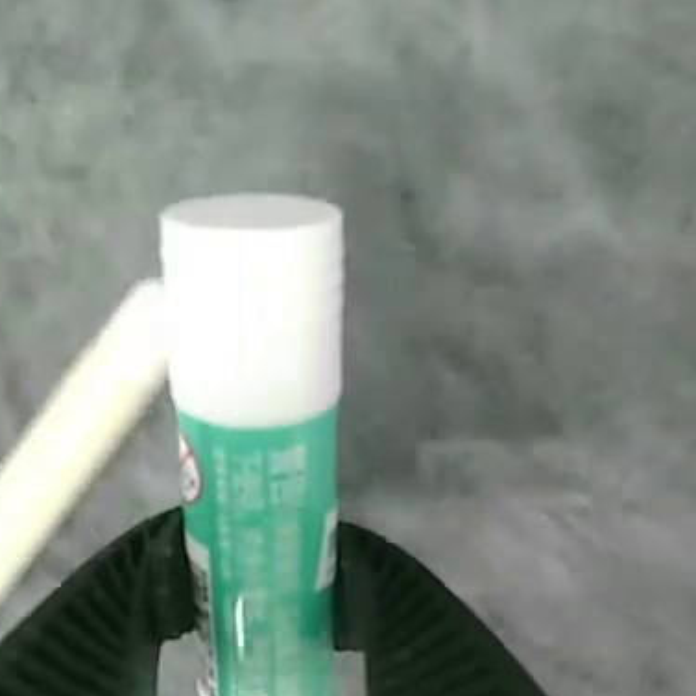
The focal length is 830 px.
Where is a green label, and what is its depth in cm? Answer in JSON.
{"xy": [257, 484], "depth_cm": 10.7}
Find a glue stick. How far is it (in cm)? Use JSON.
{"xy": [250, 261], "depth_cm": 9.4}
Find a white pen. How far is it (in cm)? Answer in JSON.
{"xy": [106, 392], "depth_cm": 12.9}
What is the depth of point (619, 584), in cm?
14.5
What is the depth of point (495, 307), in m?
0.128
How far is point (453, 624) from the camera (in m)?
0.105
